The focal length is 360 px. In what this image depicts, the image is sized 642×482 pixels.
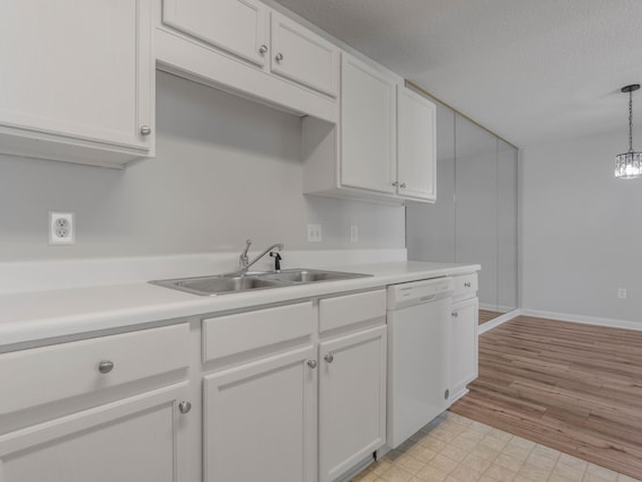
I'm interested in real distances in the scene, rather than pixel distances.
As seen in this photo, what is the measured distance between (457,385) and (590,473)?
29.2 inches

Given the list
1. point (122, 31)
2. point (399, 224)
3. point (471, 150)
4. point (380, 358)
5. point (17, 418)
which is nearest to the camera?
point (17, 418)

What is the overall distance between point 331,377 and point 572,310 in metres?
4.45

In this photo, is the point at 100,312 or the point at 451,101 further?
the point at 451,101

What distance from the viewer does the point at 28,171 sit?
49.9 inches

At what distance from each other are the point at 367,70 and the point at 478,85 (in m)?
1.42

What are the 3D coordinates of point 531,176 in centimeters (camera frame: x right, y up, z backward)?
(289, 88, -479)

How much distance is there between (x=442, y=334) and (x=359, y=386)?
70 cm

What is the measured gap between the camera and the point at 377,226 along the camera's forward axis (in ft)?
8.71

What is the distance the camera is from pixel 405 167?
93.0 inches

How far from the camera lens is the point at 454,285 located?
2150 mm

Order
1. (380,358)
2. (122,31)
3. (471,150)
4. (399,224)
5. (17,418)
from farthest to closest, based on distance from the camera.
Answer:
(471,150)
(399,224)
(380,358)
(122,31)
(17,418)

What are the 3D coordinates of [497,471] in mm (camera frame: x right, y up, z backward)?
(820, -1070, -1637)

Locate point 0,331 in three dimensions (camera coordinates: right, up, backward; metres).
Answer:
(-0.64, -0.18, -0.75)

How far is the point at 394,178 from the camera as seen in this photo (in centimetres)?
227

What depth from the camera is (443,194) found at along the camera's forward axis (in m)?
3.45

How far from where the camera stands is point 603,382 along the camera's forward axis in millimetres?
2590

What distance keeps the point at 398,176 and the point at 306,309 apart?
4.28ft

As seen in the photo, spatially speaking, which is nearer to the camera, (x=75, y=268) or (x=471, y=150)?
(x=75, y=268)

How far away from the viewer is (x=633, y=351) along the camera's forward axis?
3.29m

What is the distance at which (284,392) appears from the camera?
4.17ft

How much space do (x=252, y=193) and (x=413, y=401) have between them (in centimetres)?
134

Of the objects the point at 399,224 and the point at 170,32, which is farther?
the point at 399,224
